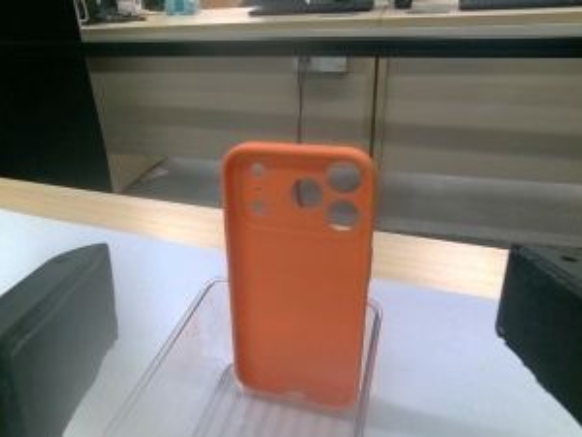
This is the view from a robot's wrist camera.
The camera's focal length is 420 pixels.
Query: Grasp planning: width of the orange phone case seen at <298, 215> in metres?
Result: 0.075
